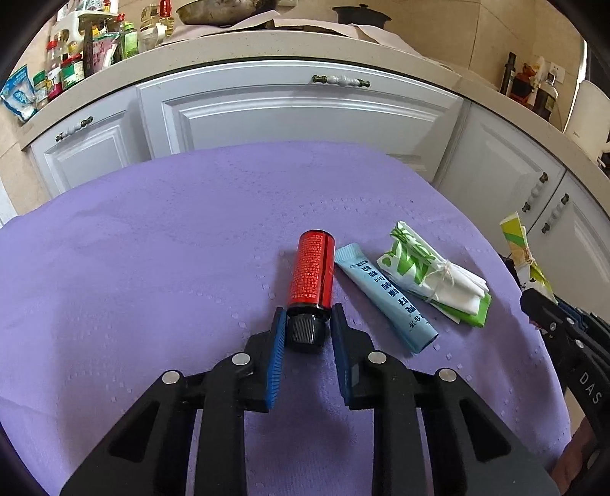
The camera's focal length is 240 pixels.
Operator: Checking: how far is pixel (296, 123) from pixel (463, 144)?
A) 49.6 centimeters B) 25.4 centimeters C) 96.8 centimeters
Robot: A
Operator: Would pixel (288, 179) be farther from the viewpoint than pixel (166, 244)?
A) Yes B) No
Robot: A
Operator: Answer this for the image: pixel (296, 123) closer to the camera than pixel (372, 160)?
A) Yes B) No
Robot: B
Operator: What is the distance between the camera and pixel (360, 366)?
A) 15.8 centimeters B) 23.0 centimeters C) 7.5 centimeters D) 10.9 centimeters
Robot: C
Operator: Estimate the distance between the camera and pixel (463, 144).
A) 52.0 centimeters B) 72.8 centimeters C) 37.1 centimeters
Robot: A
Operator: Pixel (418, 181) — depth?
A) 15.9 centimeters B) 6.5 centimeters C) 25.0 centimeters D) 10.1 centimeters
Robot: C
Operator: Find the distance between pixel (418, 181) and pixel (288, 179).
A) 8.7 centimeters B) 15.6 centimeters
Robot: B
